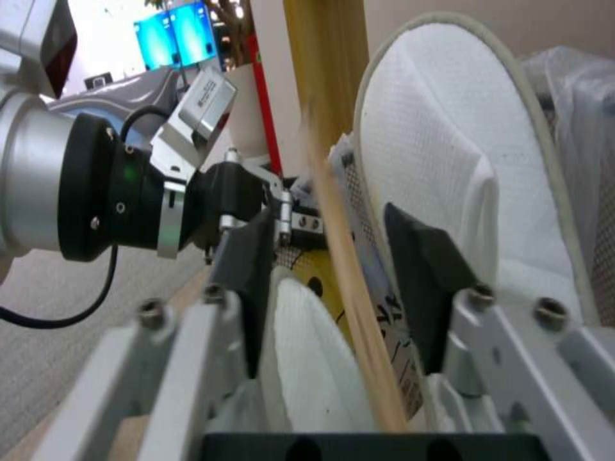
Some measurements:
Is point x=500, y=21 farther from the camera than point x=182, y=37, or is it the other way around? Point x=182, y=37
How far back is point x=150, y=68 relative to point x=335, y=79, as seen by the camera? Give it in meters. About 4.32 m
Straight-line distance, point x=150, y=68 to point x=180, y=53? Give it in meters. About 0.53 m
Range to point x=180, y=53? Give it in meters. About 5.08 m
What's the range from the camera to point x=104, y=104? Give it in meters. About 4.56 m
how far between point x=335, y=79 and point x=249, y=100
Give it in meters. About 1.15 m
